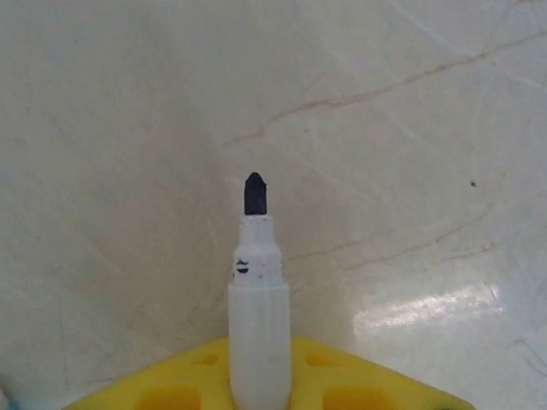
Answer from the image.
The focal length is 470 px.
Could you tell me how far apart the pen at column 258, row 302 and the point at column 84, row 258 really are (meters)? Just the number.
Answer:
0.04
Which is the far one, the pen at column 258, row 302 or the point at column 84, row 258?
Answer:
point at column 84, row 258
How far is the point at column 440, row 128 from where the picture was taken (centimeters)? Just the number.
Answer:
8
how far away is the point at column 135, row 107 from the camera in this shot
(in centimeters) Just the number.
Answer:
8
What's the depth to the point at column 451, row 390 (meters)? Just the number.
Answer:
0.10
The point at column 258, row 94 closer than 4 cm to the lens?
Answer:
No
